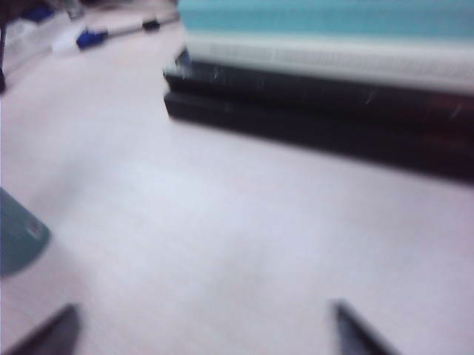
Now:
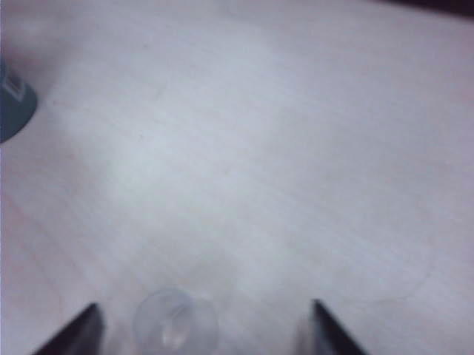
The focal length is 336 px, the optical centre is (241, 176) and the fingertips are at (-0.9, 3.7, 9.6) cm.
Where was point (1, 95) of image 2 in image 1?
[26, 238]
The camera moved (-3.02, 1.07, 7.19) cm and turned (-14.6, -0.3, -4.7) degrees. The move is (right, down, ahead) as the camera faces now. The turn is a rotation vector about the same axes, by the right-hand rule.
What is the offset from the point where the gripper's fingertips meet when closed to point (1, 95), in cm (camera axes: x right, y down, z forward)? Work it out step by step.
Match in image 1: (26, 238)
Lens distortion: small
Corrected for the turn = (26, 238) rotated by (14.6, 0.3, 4.7) degrees = (29, 134)
Parallax in y = 134 − 95 = 39 px
Pixels from centre = 134 − 176 = -42 px
Depth = (focal length × move down − pixels from centre × move ahead) ÷ parallax = (336 × 1.07 − (-42) × 7.19) ÷ 39 = (359.52 − (-301.98)) ÷ 39 = 661.5 ÷ 39 = 17.0 cm
Right of the camera = (x − centre x) × depth ÷ focal length = (1 − 241) × 17.0 ÷ 336 = -12.1 cm
Down from the camera = (y − centre y) × depth ÷ focal length = (95 − 176) × 17.0 ÷ 336 = -4.1 cm
From the fingertips = (right, down, depth) − fingertips = (-12.1, -4.1, 17.0) − (-0.9, 3.7, 9.6) = (-11.2, -7.8, 7.4) cm
Between the fingers? no
